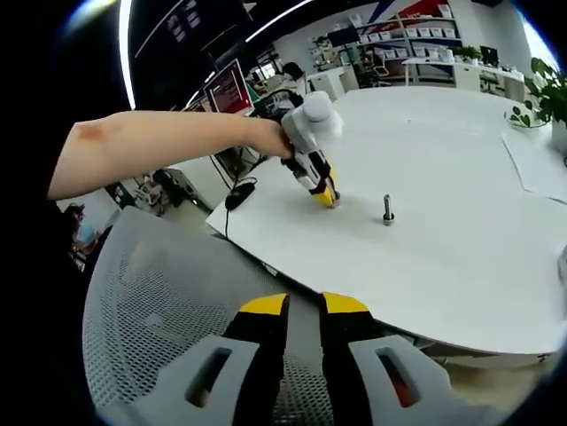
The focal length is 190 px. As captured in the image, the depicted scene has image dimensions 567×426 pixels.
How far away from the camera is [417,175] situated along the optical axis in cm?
33.3

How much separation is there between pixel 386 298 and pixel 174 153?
341 millimetres

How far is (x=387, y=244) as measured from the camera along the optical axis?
0.890ft

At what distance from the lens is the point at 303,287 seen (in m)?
0.291

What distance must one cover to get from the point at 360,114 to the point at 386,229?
59.6 cm

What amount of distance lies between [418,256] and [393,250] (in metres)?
0.043

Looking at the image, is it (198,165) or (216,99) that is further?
(198,165)

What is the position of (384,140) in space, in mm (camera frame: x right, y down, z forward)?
(262, -207, 469)

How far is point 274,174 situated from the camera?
0.588 m

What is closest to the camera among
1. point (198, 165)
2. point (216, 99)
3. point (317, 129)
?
point (317, 129)

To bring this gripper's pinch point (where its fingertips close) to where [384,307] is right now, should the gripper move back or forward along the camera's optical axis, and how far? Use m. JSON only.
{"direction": "forward", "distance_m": 0.081}

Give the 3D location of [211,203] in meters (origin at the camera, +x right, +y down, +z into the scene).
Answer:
(-1.135, -0.116, 2.379)

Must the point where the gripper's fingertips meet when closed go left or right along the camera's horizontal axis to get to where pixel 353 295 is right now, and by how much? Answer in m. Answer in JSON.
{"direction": "right", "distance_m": 0.073}

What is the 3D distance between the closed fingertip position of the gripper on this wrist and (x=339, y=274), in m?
0.164

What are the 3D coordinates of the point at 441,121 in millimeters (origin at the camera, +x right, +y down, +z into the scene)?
(496, -306, 426)

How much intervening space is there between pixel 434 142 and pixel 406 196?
9.42 inches

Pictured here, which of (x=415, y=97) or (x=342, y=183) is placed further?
(x=415, y=97)

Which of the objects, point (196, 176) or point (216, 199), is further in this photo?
point (216, 199)

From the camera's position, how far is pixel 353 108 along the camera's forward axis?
0.745m

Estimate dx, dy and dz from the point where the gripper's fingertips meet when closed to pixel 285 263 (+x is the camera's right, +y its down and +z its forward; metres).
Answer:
(-0.027, 0.038, 0.207)

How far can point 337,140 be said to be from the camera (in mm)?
574

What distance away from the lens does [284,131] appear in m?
0.262

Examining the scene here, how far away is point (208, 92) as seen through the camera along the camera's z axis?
2.593 ft

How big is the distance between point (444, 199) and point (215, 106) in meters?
1.039

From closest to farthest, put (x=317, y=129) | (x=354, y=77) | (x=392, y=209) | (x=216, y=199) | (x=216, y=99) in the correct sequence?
(x=317, y=129)
(x=392, y=209)
(x=216, y=99)
(x=216, y=199)
(x=354, y=77)

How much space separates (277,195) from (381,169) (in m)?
0.272

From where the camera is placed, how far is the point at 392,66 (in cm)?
304.4
